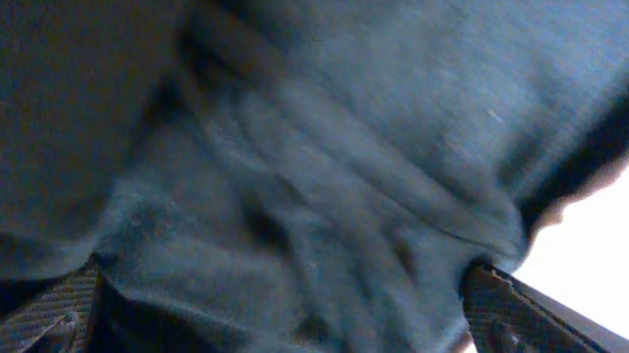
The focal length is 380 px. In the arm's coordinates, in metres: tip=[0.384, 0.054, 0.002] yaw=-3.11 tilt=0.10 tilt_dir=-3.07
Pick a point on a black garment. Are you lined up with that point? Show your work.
Black garment: at (408, 61)
Going straight down, the gripper lands at: (281, 268)
Offset right in the image ≈ 0.028 m
Offset up in the image ≈ 0.052 m
Image right, in the arm's axes = (cos(yaw), sin(yaw)) = (cos(-3.11), sin(-3.11)) = (-1.000, -0.032)
Image up, in the arm's axes = (-sin(yaw), cos(yaw)) = (0.032, -1.000)
Move = offset right × image right + offset up × image up = 0.028 × (-1.000, -0.032) + 0.052 × (0.032, -1.000) = (-0.026, -0.053) m
Goal = tip + move = (0.384, 0.054) + (-0.026, -0.053) = (0.358, 0.001) m
Length of the move = √((-0.026)² + (-0.053)²) = 0.059 m
Lined up (within 0.02 m)? 0.059 ≥ 0.02, so no
